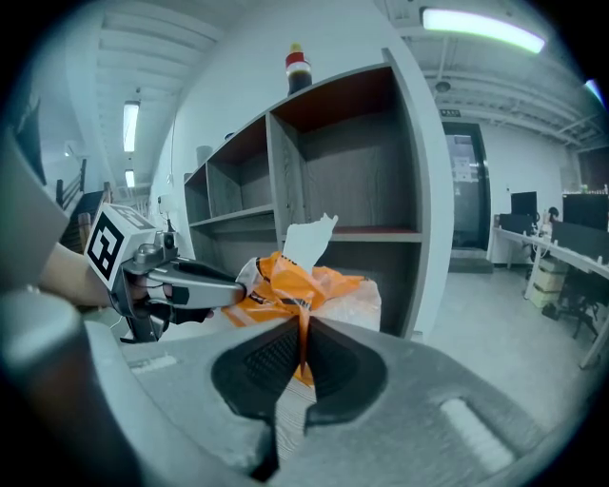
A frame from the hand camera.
camera-to-surface at x=182, y=220 distance: 41.5 inches.
farther from lens, the surface at x=314, y=359 or the surface at x=238, y=301: The surface at x=238, y=301.
foreground pick, the surface at x=423, y=303 vs the surface at x=266, y=112: The surface at x=266, y=112.
the surface at x=234, y=183 to the surface at x=264, y=326 depth separation: 16.2 inches.
